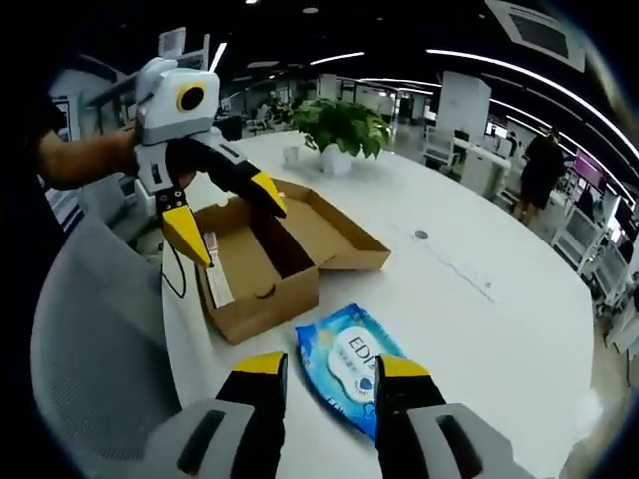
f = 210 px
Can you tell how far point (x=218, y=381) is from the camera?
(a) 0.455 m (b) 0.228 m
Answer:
(b) 0.228 m
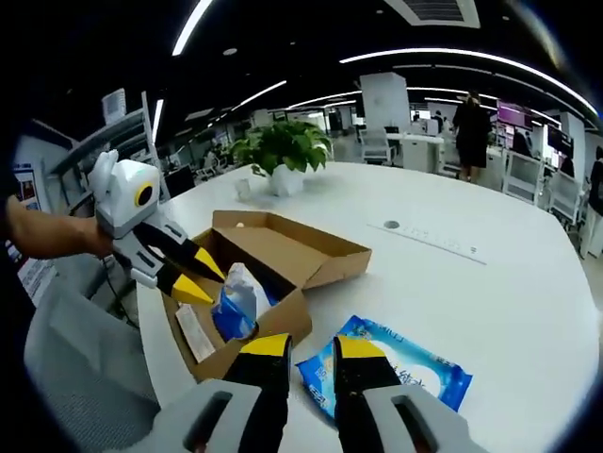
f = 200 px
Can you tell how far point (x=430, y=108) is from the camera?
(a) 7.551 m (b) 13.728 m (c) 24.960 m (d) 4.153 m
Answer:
(d) 4.153 m
